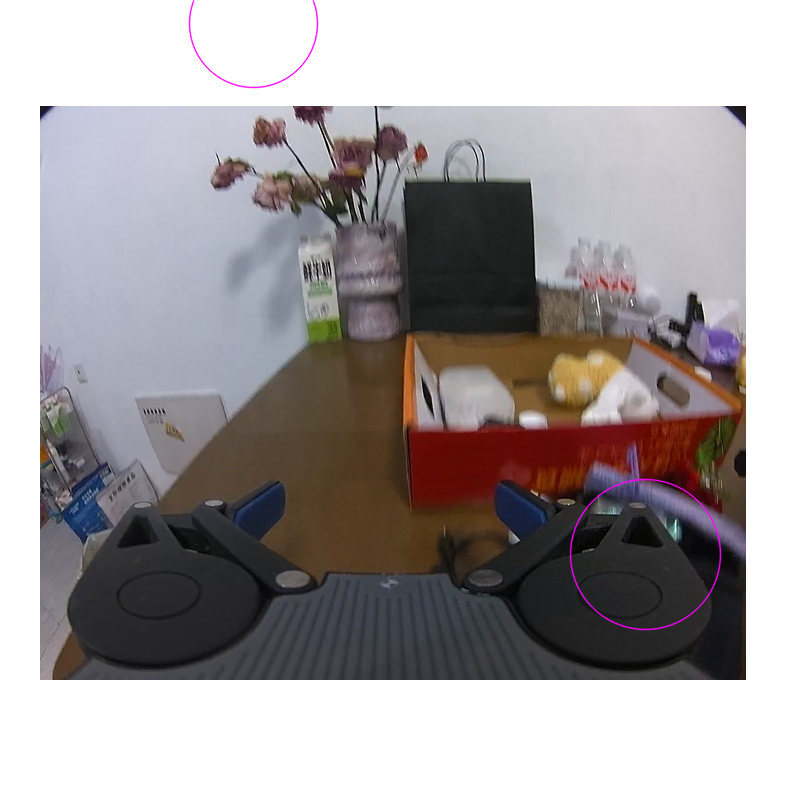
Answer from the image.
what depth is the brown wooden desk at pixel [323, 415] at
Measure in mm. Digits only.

386

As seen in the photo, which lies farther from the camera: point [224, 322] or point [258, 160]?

point [224, 322]

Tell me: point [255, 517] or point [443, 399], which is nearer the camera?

point [255, 517]

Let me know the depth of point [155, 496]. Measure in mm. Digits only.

1143

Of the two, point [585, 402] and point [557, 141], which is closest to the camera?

point [585, 402]

